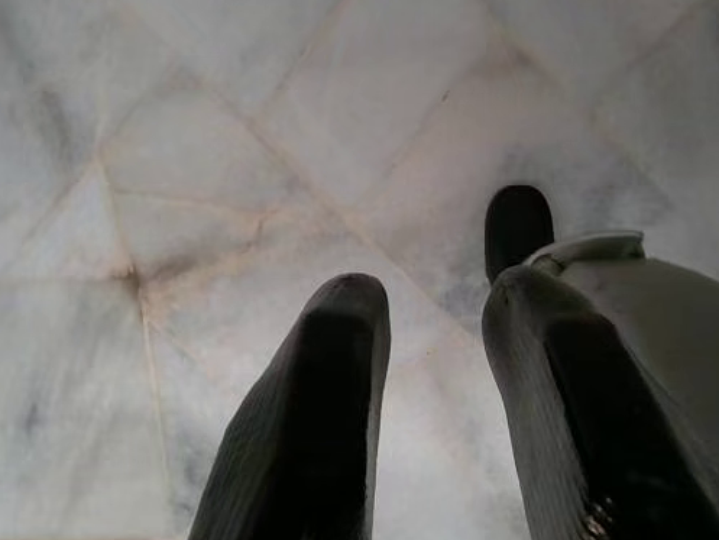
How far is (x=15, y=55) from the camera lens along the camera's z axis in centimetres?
70.7

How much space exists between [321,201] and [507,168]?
0.688 ft

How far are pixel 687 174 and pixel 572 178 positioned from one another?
0.124 meters

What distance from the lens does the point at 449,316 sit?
2.184 feet

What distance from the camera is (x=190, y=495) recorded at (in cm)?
74.1

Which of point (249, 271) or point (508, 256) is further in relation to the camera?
point (249, 271)

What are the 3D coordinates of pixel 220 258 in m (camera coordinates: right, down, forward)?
(-0.160, -0.013, 0.692)

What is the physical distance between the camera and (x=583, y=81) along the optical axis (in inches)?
24.46

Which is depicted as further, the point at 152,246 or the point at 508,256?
the point at 152,246

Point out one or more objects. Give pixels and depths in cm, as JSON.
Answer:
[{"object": "tiled floor", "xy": [146, 125], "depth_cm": 68.6}]

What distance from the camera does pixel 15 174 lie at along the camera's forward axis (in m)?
0.714

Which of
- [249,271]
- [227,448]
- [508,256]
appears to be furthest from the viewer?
[249,271]

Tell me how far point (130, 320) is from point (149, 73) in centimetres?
29.1

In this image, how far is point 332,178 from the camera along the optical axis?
666 millimetres

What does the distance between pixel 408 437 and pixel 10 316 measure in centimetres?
50.3

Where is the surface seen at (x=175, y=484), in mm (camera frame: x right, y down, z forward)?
(-225, 263, 744)

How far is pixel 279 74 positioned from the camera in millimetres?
670

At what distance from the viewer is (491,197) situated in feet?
2.118
